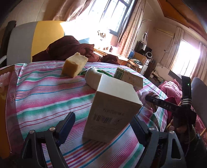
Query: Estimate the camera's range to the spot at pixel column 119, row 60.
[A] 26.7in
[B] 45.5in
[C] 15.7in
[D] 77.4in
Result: [B]
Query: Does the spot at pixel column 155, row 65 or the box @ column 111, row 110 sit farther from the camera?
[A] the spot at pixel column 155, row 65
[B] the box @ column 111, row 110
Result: [A]
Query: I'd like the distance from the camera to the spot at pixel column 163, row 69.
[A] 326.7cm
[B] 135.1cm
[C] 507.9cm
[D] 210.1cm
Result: [D]
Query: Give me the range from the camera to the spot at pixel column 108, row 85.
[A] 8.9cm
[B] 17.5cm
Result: [A]
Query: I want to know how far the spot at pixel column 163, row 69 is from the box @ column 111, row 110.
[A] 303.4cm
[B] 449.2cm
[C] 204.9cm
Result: [A]
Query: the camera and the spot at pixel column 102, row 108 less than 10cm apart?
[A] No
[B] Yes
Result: [B]
